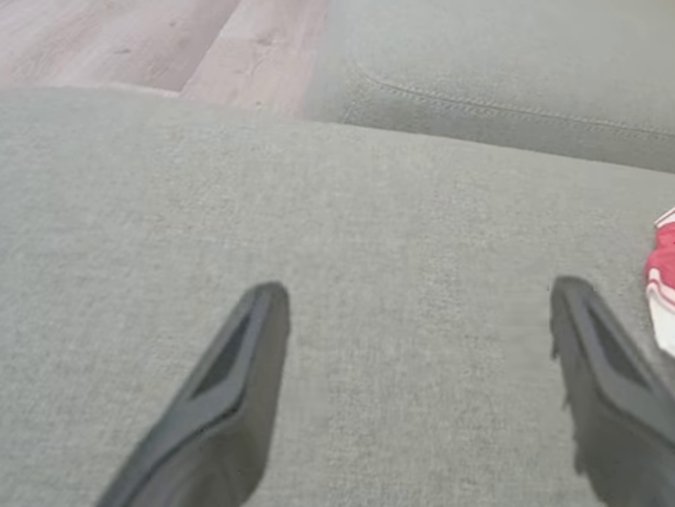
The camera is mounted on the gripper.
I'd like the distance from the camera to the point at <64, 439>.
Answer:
~0.220 metres
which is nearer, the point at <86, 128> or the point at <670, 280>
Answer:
The point at <670, 280>
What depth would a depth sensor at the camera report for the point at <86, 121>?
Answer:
~0.401 metres
